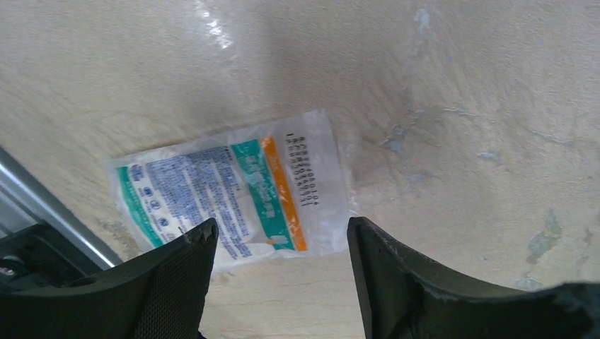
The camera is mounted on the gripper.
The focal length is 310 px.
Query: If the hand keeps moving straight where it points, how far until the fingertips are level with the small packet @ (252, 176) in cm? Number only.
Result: 2.5
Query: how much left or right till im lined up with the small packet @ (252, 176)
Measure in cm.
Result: 1.9 to the left
